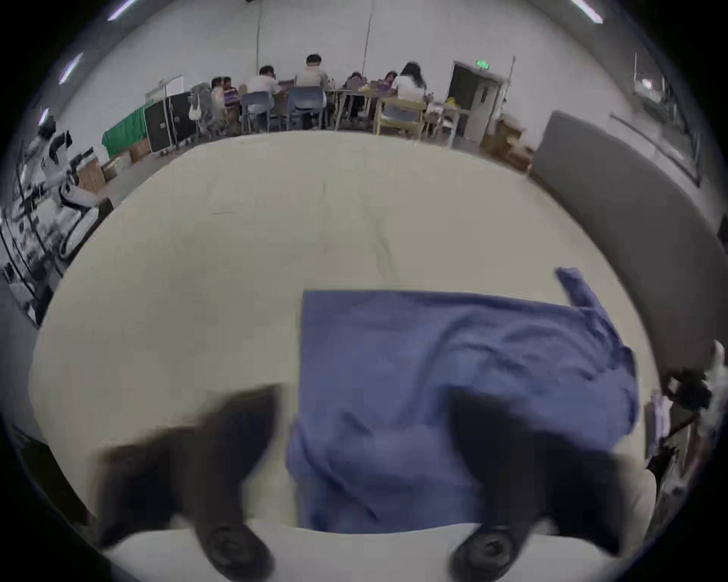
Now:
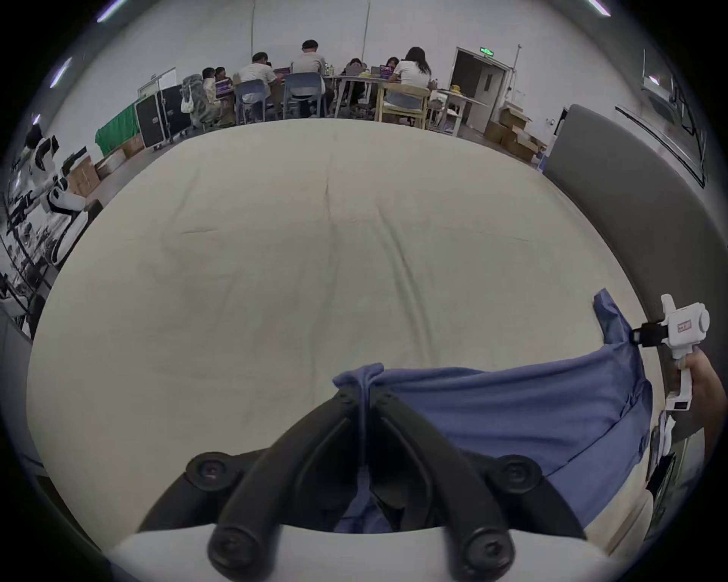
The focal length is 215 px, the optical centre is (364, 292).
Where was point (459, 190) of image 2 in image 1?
[435, 188]
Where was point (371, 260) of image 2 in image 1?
[355, 232]
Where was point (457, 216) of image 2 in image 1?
[429, 207]
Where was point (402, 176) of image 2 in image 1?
[387, 177]
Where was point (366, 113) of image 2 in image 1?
[365, 125]
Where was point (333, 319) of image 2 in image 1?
[325, 266]
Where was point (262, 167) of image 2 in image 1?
[272, 168]
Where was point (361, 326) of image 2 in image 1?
[345, 270]
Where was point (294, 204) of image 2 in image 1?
[299, 195]
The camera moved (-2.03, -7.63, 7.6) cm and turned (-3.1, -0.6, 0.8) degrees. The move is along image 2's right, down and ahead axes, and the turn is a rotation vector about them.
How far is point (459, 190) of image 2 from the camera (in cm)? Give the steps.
Same point in image 1: (435, 188)
Lens distortion: too large to triangulate
Depth ≈ 40.2 cm
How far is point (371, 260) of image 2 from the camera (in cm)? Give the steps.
Same point in image 1: (355, 232)
Lens distortion: small
Corrected for the turn = (355, 232) rotated by (3.1, 0.6, -0.8) degrees = (356, 219)
Shift in y = 219 − 260 = -41 px
Pixels from centre = 219 − 292 = -73 px
Depth = (focal length × move down − pixels from centre × move ahead) / shift = (215 × (-7.63) − (-73) × 7.6) / (-41) = (-1640.45 − (-554.8)) / (-41) = -1085.65 / (-41) = 26.5 cm
